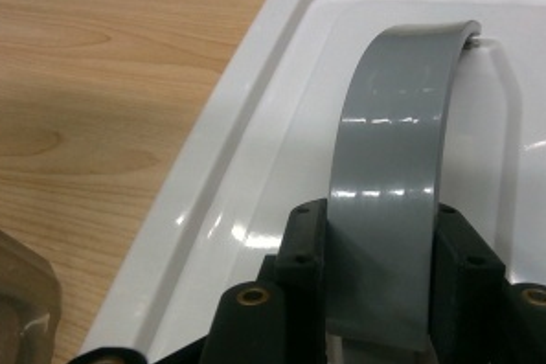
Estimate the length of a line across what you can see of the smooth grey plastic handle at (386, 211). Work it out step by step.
Real size ≈ 7.6 cm
Edge pixels: (364, 341), (418, 26)
Apparent size = sqrt((418 - 364)^2 + (341 - 26)^2) = 320 px
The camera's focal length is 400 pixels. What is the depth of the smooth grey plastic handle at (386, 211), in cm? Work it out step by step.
Distance from the camera = focal length * real size / apparent size = 400 * 7.6 / 320 = 9.5 cm
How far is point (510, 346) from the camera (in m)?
0.067
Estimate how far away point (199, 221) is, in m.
0.141
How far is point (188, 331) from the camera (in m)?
0.122
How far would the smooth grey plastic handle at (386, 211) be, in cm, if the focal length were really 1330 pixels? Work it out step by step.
Distance from the camera = focal length * real size / apparent size = 1330 * 7.6 / 320 = 31.6 cm
